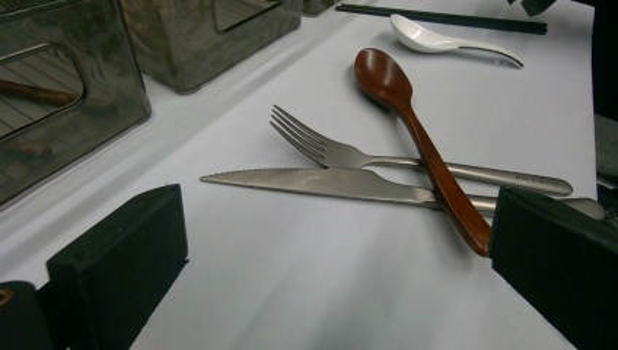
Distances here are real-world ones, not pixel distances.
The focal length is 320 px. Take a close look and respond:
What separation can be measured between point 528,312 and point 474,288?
25mm

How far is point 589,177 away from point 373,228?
0.526ft

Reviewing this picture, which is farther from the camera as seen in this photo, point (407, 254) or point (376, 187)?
point (376, 187)

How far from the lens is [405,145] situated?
210 millimetres

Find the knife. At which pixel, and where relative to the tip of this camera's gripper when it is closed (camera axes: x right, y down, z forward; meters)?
[328, 181], offset (0.001, -0.004, 0.066)

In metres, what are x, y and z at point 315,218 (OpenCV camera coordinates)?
(0.003, 0.023, 0.167)

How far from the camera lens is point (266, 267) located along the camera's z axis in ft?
0.482

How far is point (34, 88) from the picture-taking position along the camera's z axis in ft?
0.677

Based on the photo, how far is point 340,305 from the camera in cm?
14.0

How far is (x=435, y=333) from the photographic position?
5.35 inches

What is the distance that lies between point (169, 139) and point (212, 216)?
0.063 meters

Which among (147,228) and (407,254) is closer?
(147,228)

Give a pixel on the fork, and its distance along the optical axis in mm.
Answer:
(343,153), 194 mm

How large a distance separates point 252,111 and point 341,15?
0.590 feet

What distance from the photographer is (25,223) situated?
14.8 centimetres

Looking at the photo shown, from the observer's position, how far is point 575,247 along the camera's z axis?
0.206 ft

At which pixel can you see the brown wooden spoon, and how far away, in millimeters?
(416, 131), 195 millimeters

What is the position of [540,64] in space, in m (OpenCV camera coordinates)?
(0.223, -0.107, 0.303)

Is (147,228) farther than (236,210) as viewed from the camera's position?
No

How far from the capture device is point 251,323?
0.131 meters
